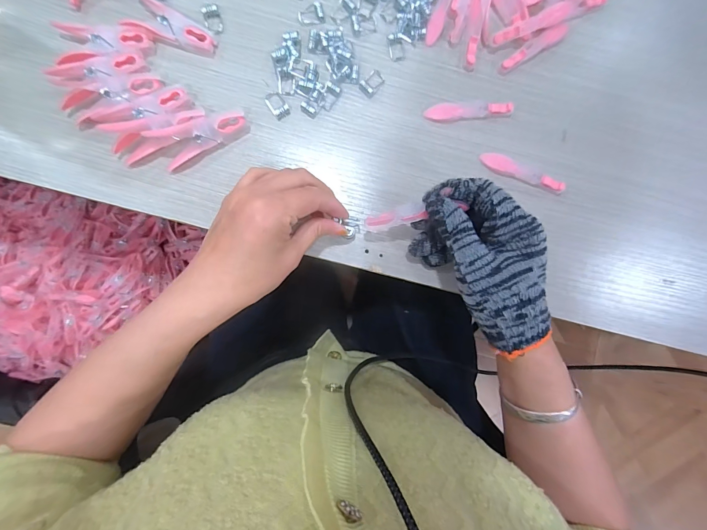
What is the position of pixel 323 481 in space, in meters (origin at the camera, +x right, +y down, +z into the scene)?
(-0.016, 0.116, 0.180)

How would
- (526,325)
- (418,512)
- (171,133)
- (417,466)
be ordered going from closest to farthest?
(418,512) → (417,466) → (526,325) → (171,133)

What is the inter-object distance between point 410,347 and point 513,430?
0.448ft

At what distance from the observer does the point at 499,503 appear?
19.6 centimetres

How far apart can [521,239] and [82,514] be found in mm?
308

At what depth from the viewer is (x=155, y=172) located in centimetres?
29.4

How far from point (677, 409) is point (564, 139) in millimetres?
1200

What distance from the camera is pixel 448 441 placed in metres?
0.23

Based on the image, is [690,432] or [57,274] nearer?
[57,274]

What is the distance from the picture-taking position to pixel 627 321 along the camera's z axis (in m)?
0.30

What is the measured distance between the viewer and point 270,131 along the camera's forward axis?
29.9cm

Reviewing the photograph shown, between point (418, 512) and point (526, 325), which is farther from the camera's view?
point (526, 325)

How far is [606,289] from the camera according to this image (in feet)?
1.01

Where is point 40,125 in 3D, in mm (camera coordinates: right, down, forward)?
(-275, -122, 294)

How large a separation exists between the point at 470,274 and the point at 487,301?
22 mm

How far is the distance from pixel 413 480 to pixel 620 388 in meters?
1.16

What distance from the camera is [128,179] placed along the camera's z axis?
29.3 cm

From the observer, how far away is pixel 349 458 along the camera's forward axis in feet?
0.68

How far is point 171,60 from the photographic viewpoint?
29.6cm

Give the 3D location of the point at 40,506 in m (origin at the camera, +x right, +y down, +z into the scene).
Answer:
(-0.192, 0.148, 0.206)

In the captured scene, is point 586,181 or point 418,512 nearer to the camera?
point 418,512

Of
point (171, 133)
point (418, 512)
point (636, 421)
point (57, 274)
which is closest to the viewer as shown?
point (418, 512)

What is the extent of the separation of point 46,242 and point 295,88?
649 mm
